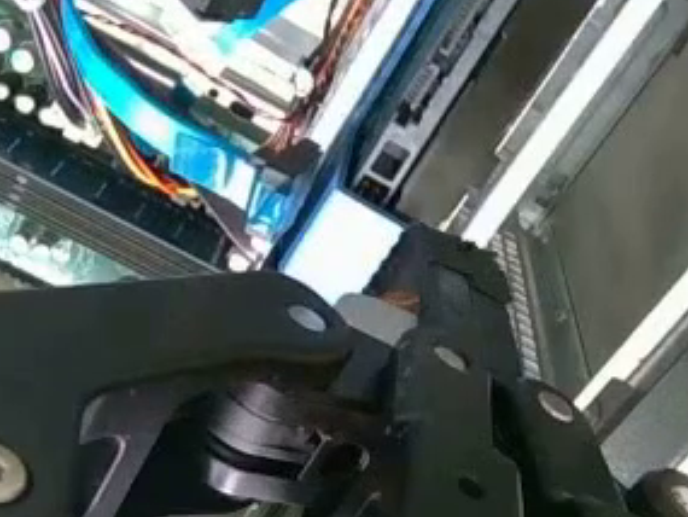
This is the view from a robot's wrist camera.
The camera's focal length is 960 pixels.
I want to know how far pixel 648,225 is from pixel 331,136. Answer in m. Somewhere around 0.114 metres.
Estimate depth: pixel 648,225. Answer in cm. Roughly 27.6 centimetres.
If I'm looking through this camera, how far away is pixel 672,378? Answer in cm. Around 19.8 centimetres.
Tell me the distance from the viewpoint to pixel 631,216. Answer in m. I'd estimate 0.291 metres.
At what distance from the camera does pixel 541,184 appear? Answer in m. The depth is 0.362 metres.
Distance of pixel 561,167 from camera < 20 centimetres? no
